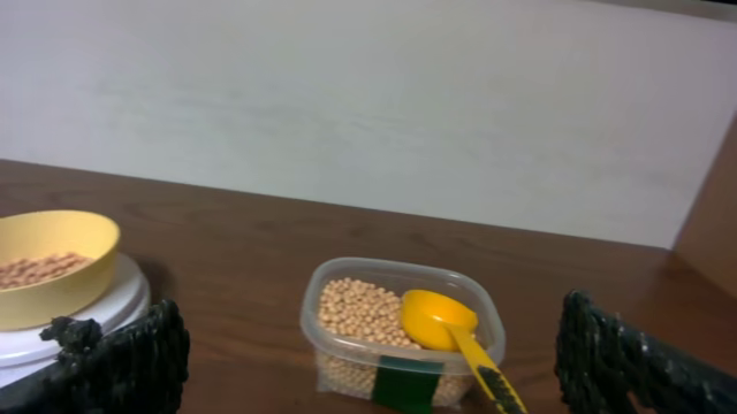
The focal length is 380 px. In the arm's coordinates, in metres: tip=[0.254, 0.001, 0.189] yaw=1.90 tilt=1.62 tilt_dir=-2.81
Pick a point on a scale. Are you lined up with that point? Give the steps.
Scale: pixel (29, 352)
Spot straight below the gripper: below the image
Error right in the image: about -0.224 m
Error up in the image: about 0.128 m
Image right, in the arm's axes = (cos(yaw), sin(yaw)) = (cos(1.90), sin(1.90)) = (-0.323, 0.946)
Image up, in the arm's axes = (-sin(yaw), cos(yaw)) = (-0.946, -0.323)
Move = error right * image right + error up * image up = -0.224 * (-0.323, 0.946) + 0.128 * (-0.946, -0.323) = (-0.049, -0.253) m
Goal = tip + move = (0.254, 0.001) + (-0.049, -0.253) = (0.205, -0.252) m
Length of the move = sqrt((-0.049)^2 + (-0.253)^2) = 0.258 m
Lined up (within 0.02 m)? 0.258 >= 0.02, so no
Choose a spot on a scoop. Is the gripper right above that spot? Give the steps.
Scoop: pixel (439, 321)
Spot straight below the gripper: below the image
Error right in the image: about 0.070 m
Error up in the image: about 0.160 m
Image right, in the arm's axes = (cos(yaw), sin(yaw)) = (cos(1.90), sin(1.90)) = (-0.323, 0.946)
Image up, in the arm's axes = (-sin(yaw), cos(yaw)) = (-0.946, -0.323)
Move = error right * image right + error up * image up = 0.070 * (-0.323, 0.946) + 0.160 * (-0.946, -0.323) = (-0.174, 0.015) m
Goal = tip + move = (0.254, 0.001) + (-0.174, 0.015) = (0.080, 0.016) m
Length of the move = sqrt((-0.174)^2 + 0.015^2) = 0.175 m
Lined up (within 0.02 m)? 0.175 >= 0.02, so no
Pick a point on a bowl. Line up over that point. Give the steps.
Bowl: pixel (42, 234)
Spot straight below the gripper: below the image
Error right in the image: about -0.282 m
Error up in the image: about 0.221 m
Image right, in the arm's axes = (cos(yaw), sin(yaw)) = (cos(1.90), sin(1.90)) = (-0.323, 0.946)
Image up, in the arm's axes = (-sin(yaw), cos(yaw)) = (-0.946, -0.323)
Move = error right * image right + error up * image up = -0.282 * (-0.323, 0.946) + 0.221 * (-0.946, -0.323) = (-0.118, -0.338) m
Goal = tip + move = (0.254, 0.001) + (-0.118, -0.338) = (0.136, -0.337) m
Length of the move = sqrt((-0.118)^2 + (-0.338)^2) = 0.358 m
Already lined up (within 0.02 m)? 0.358 >= 0.02, so no
